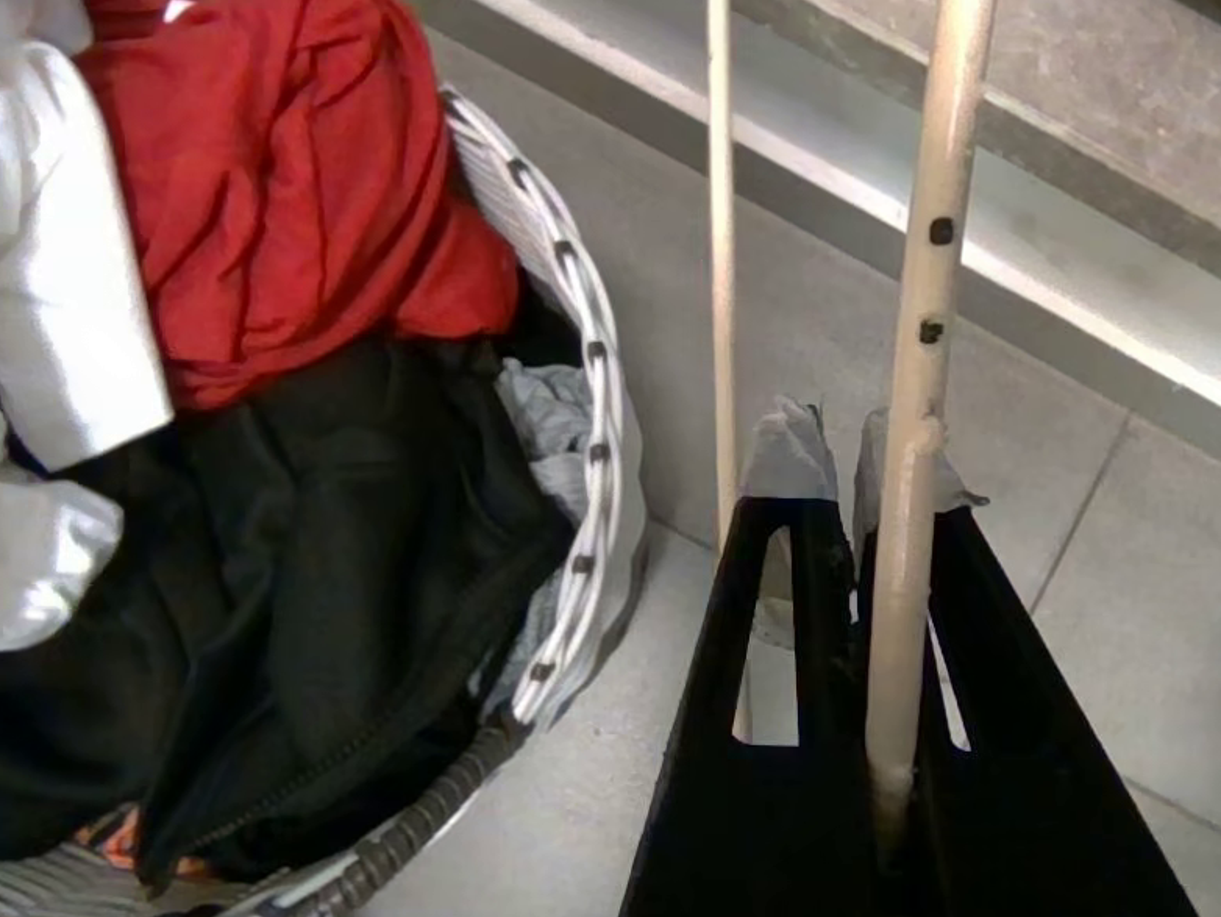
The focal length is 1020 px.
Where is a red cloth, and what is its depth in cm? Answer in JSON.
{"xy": [319, 239], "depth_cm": 34.2}
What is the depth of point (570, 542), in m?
0.366
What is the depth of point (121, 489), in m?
0.354
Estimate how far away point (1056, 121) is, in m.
0.449
